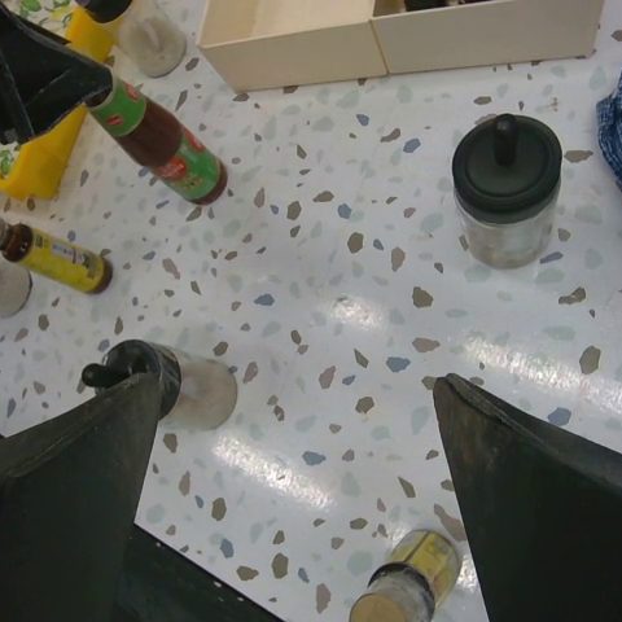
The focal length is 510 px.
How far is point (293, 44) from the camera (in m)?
0.450
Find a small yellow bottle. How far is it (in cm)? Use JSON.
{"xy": [420, 573], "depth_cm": 27.5}
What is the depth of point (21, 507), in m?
0.076
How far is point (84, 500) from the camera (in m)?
0.097
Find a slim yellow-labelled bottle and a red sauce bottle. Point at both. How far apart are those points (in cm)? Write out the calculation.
Slim yellow-labelled bottle: pixel (27, 246), depth ~ 45.3 cm
Red sauce bottle: pixel (149, 132), depth ~ 41.6 cm
Gap across the image ~ 14.9 cm
Depth gap = 45.3 - 41.6 = 3.7 cm
Straight-line distance = sqrt(gap across the image**2 + depth gap**2) = sqrt(14.9**2 + 3.7**2) = 15.4 cm
